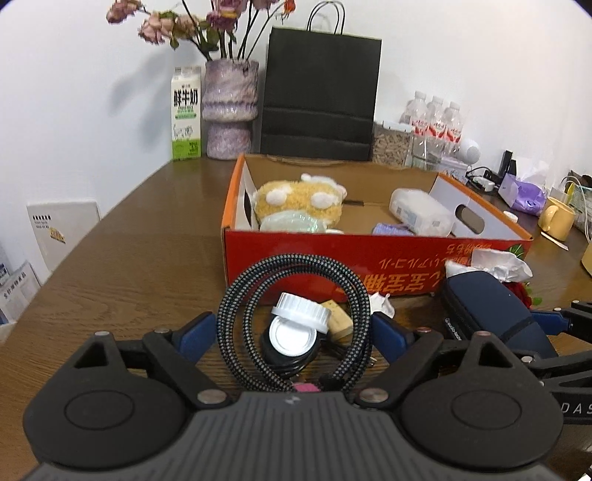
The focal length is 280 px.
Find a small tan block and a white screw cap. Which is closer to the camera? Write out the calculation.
Small tan block: pixel (339, 320), depth ≈ 20.2 cm
White screw cap: pixel (300, 313), depth ≈ 17.3 cm
Comparison: 17.3 < 20.2
Answer: white screw cap
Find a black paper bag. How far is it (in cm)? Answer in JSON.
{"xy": [320, 93], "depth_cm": 55.0}
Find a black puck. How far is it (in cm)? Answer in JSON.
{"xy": [271, 355], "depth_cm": 16.6}
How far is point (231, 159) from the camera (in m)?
0.618
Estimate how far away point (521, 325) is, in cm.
13.9
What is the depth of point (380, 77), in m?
0.617
